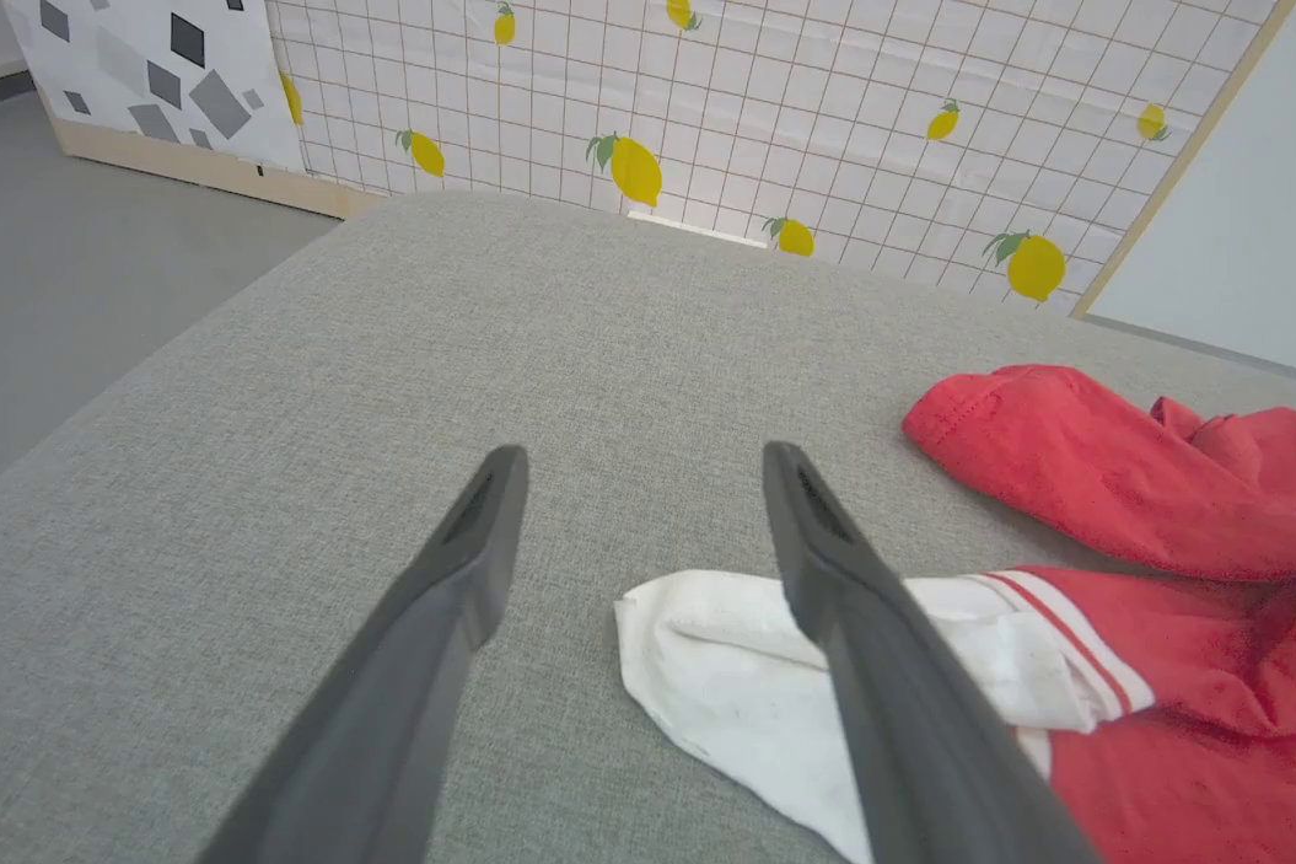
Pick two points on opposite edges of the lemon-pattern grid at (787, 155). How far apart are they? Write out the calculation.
Real size ≈ 124.3 cm
Edge pixels: (302, 155), (1176, 155)
Apparent size = 1176 - 302 = 874 px
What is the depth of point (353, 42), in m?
0.840
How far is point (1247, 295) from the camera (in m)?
0.946
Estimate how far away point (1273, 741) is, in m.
0.159
